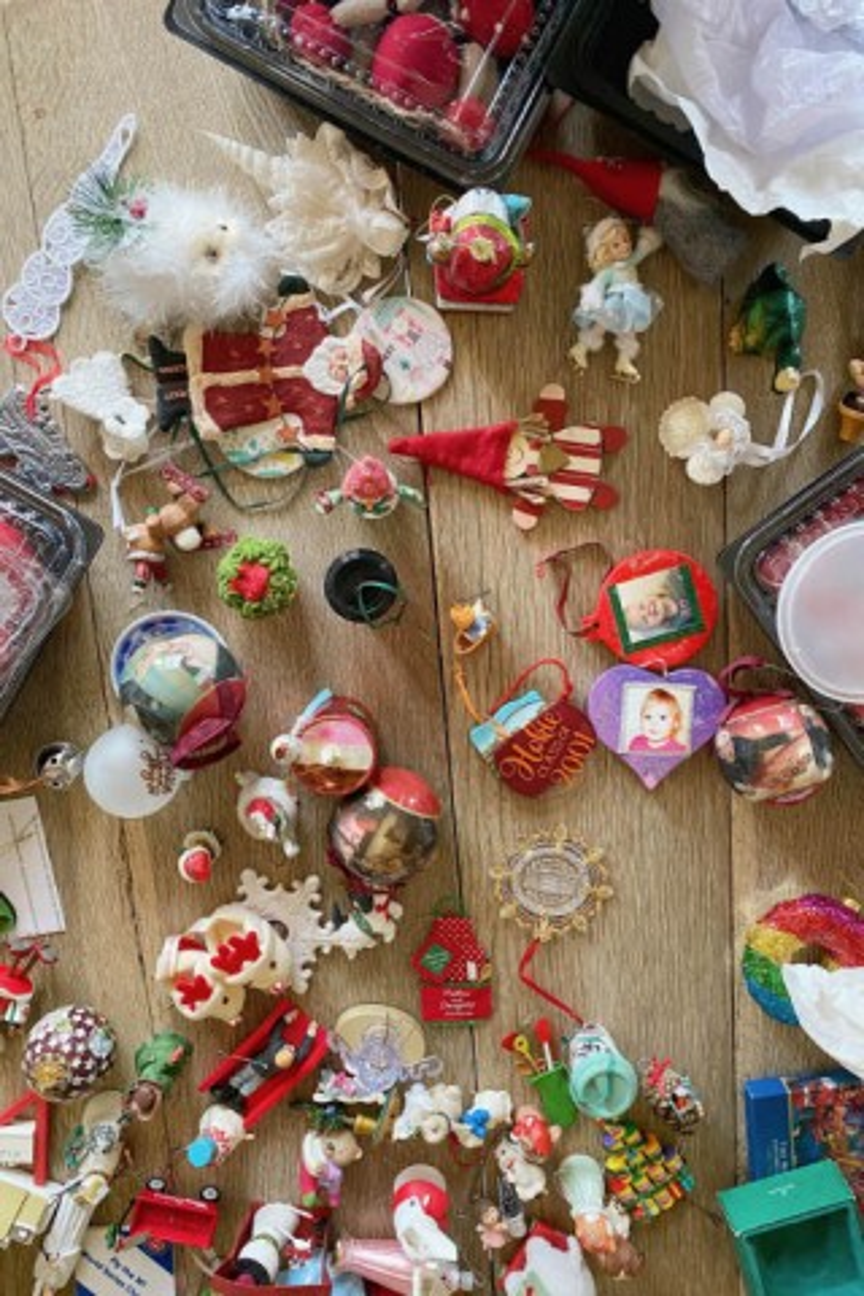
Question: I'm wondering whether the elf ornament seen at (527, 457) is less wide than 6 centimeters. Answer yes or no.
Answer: no

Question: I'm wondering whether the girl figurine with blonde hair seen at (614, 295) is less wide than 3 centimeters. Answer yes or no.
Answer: no

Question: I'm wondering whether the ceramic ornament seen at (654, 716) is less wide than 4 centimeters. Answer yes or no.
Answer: no

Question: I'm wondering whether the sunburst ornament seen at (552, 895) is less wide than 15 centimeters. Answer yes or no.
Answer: yes

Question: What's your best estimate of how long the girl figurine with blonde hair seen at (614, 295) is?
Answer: 8.7 centimeters or so.

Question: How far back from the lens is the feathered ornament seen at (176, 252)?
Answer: It's 102.4 centimeters away.

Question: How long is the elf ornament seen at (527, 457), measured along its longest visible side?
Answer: My estimate is 13.3 centimeters.

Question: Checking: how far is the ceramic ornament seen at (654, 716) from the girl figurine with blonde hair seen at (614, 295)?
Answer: Roughly 24.2 centimeters.

